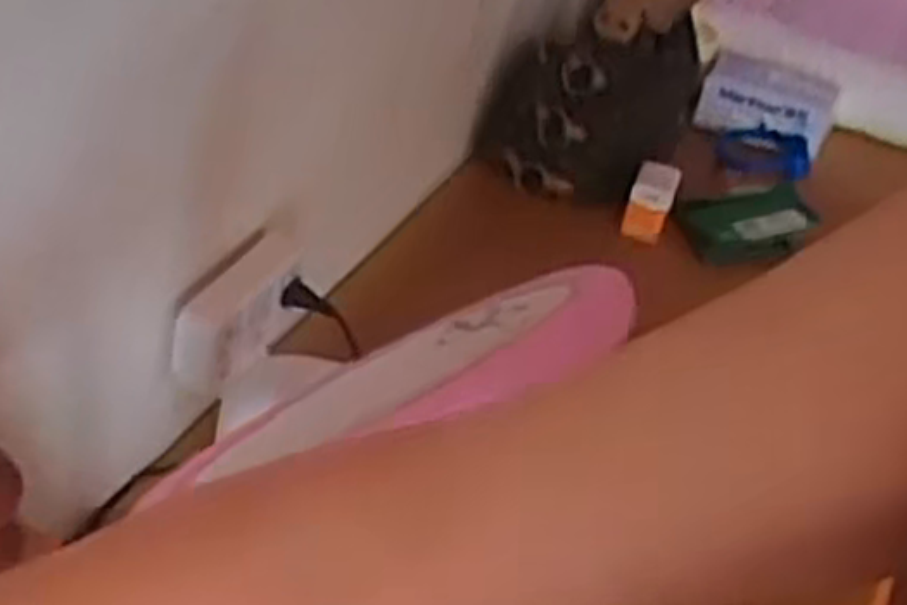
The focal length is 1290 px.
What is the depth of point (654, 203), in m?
1.371
